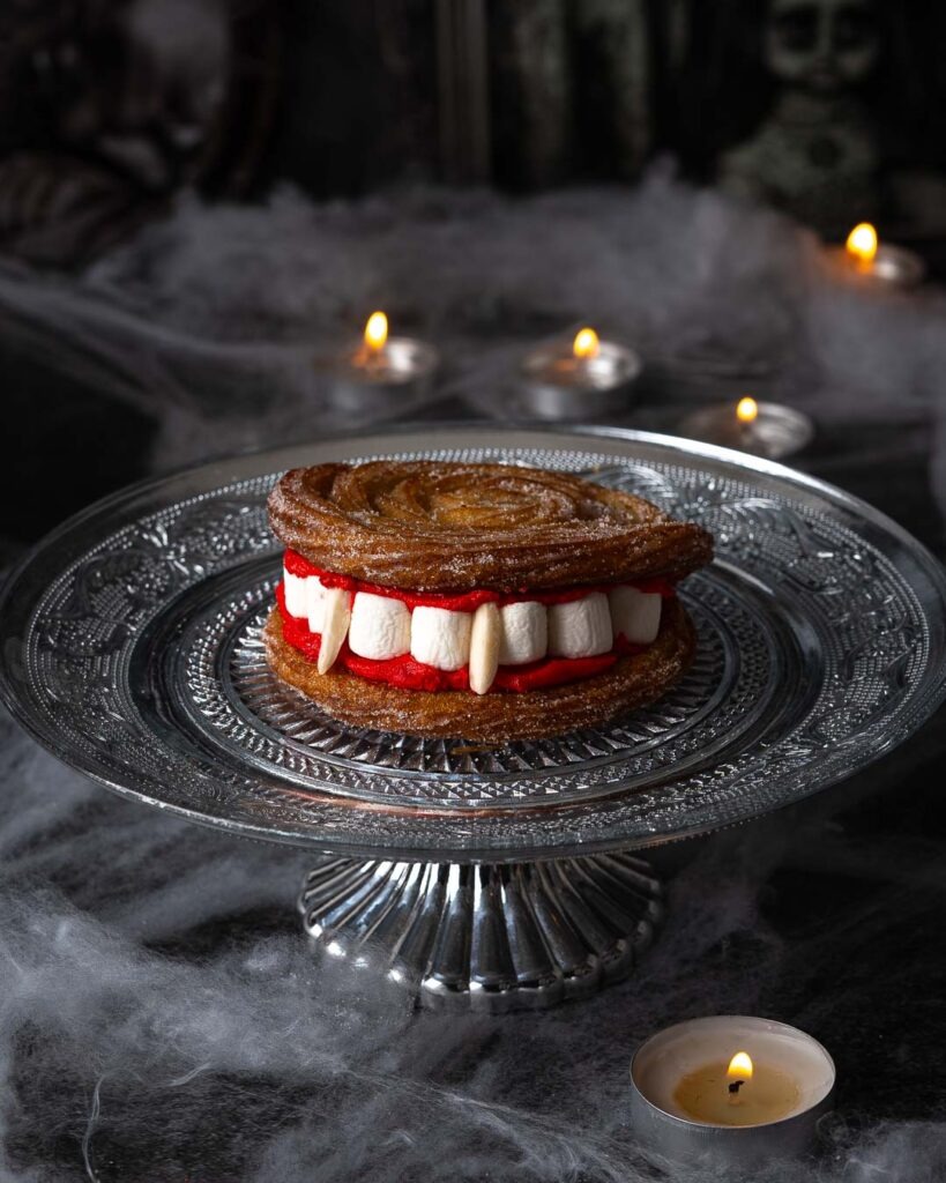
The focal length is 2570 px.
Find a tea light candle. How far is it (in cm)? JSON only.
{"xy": [730, 1091], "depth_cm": 48.8}
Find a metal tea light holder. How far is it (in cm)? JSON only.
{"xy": [751, 428], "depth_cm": 79.2}
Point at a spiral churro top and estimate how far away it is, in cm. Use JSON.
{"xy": [478, 528], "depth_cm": 52.8}
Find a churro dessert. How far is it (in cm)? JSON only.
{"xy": [475, 599], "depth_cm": 51.2}
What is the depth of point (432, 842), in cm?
46.4
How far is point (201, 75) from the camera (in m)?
1.038
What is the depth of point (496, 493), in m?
0.554
